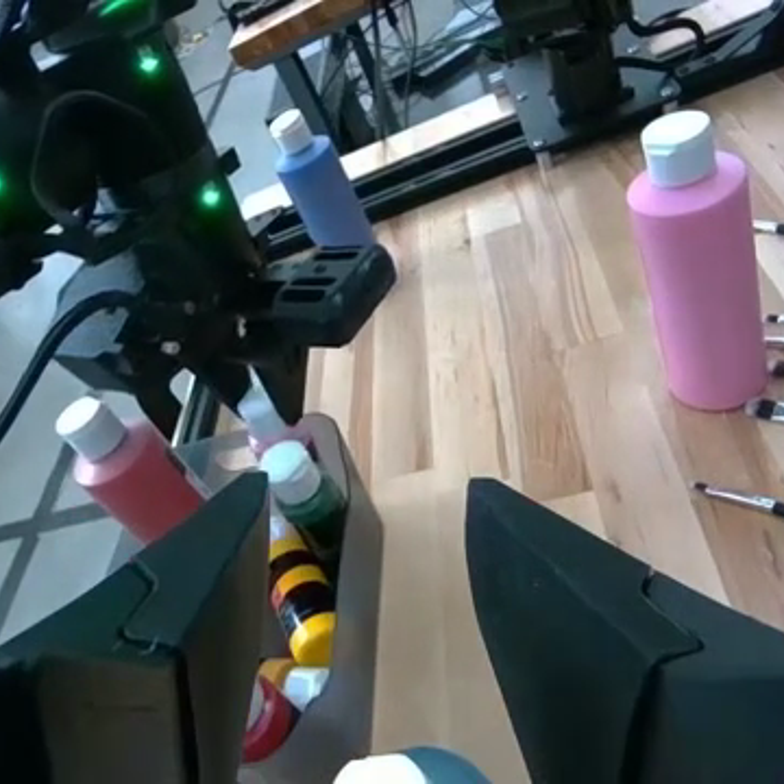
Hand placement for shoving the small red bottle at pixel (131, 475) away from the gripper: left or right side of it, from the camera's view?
right
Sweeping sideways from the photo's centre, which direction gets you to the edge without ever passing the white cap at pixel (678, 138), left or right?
left
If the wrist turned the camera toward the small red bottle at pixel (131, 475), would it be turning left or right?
left
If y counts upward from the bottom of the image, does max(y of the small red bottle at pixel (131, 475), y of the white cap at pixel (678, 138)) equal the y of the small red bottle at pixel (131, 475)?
no
